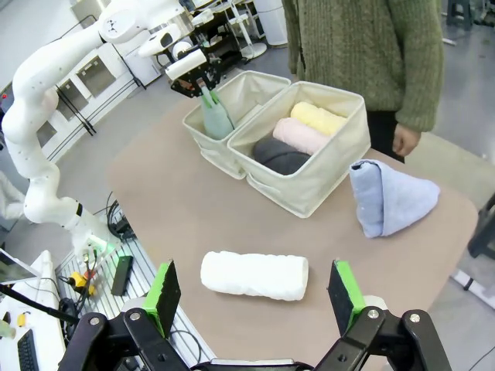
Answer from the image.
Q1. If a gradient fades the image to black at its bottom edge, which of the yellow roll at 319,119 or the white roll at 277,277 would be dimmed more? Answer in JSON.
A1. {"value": "the white roll"}

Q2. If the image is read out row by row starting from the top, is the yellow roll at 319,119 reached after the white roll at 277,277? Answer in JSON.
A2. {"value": "no"}

